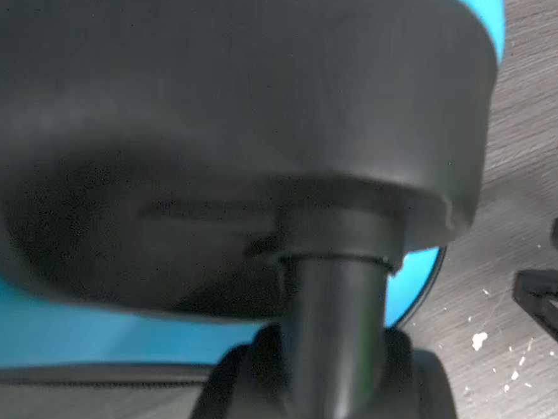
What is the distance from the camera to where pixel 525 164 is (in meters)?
0.250

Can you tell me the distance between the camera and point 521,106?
10.23 inches

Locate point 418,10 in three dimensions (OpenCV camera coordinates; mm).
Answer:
(20, -26, 58)

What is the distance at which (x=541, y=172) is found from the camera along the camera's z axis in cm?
24.7

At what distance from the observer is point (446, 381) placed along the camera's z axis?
0.060 m

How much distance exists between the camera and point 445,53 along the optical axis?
5.8 cm

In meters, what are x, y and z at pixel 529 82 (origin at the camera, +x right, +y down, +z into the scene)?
(0.169, -0.082, 0.263)

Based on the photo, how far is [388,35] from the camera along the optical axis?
5.7 centimetres

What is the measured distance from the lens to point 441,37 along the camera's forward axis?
0.190 ft

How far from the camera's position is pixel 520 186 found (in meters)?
0.247

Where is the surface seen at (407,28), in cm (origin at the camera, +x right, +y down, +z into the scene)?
(1.8, -2.3, 5.8)

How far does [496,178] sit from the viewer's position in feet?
0.822
